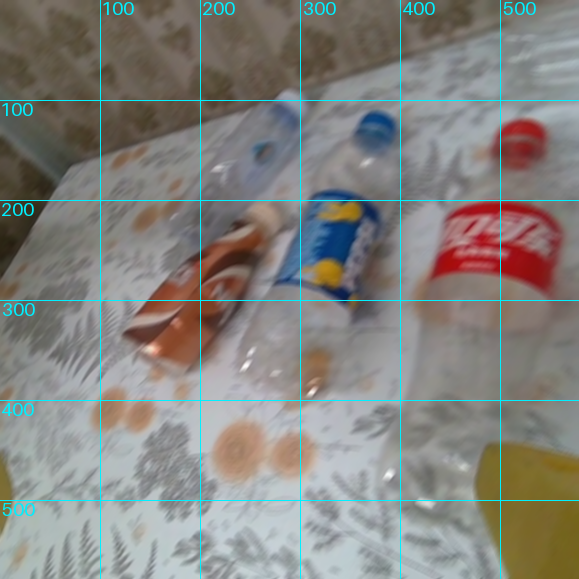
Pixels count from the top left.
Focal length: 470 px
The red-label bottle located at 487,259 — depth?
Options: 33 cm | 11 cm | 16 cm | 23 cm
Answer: 23 cm
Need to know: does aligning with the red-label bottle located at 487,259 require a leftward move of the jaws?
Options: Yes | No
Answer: No
